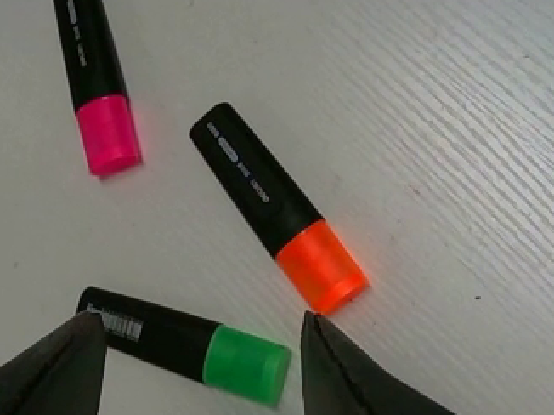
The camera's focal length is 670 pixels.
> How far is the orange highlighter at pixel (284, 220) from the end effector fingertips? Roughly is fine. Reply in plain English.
Distance from the fingertips to the orange highlighter at pixel (284, 220): 14 cm.
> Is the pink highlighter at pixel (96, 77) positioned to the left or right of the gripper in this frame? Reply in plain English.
To reach the pink highlighter at pixel (96, 77), the hand has to go left.
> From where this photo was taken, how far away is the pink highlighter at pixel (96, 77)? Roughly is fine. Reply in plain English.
From the lens, the pink highlighter at pixel (96, 77) is about 32 cm away.
